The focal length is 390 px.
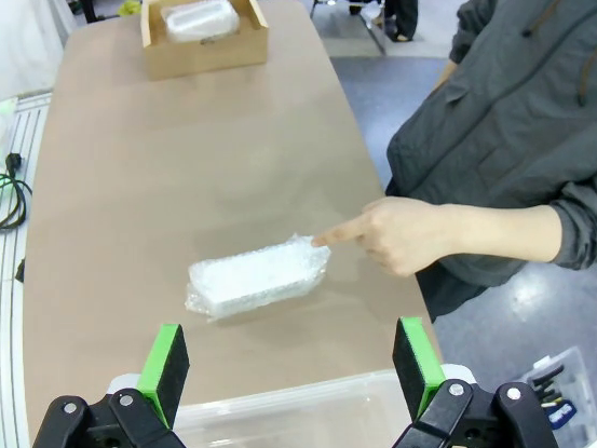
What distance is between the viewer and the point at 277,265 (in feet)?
1.571

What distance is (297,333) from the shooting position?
1.702 ft

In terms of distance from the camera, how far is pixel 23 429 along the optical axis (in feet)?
1.635

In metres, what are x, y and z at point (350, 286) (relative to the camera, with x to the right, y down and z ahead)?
(0.074, 0.090, 0.558)

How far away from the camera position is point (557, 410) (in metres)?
1.287

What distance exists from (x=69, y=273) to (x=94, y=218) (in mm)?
98

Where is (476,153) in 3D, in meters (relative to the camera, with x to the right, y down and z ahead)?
(0.279, -0.108, 0.567)

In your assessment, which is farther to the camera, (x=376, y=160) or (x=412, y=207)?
(x=376, y=160)

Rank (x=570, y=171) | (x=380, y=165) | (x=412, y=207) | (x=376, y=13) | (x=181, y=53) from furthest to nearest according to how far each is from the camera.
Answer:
(x=376, y=13) → (x=380, y=165) → (x=181, y=53) → (x=570, y=171) → (x=412, y=207)

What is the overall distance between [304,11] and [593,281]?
194.4 centimetres

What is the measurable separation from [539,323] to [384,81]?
151.6cm

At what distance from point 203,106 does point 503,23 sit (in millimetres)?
532

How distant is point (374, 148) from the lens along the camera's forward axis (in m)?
1.862

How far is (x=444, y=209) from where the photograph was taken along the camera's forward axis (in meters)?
0.413

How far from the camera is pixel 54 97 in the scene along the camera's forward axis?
67.8 cm

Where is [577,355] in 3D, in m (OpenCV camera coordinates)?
(1.206, 0.569, 1.331)

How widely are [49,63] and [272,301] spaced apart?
193.0cm

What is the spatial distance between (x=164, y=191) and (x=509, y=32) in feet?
1.891

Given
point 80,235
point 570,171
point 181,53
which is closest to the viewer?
point 570,171

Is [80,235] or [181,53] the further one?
[181,53]

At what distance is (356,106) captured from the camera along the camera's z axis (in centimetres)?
198.1

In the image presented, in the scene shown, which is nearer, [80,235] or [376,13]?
[80,235]

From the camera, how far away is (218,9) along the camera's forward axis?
0.740m
